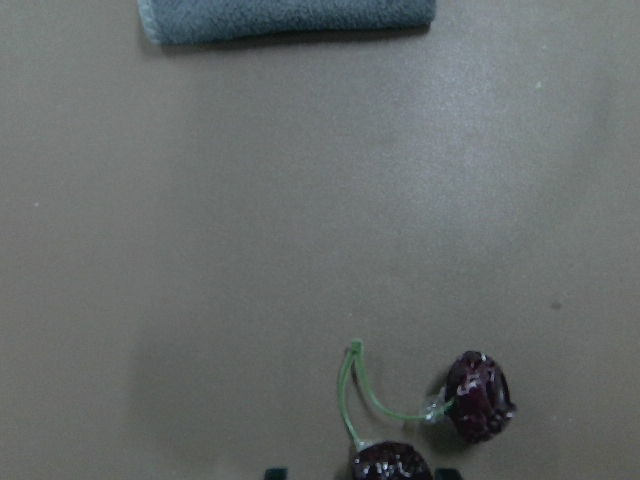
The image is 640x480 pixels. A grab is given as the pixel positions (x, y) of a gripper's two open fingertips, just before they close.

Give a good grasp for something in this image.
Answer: [[449, 469], [491, 326]]

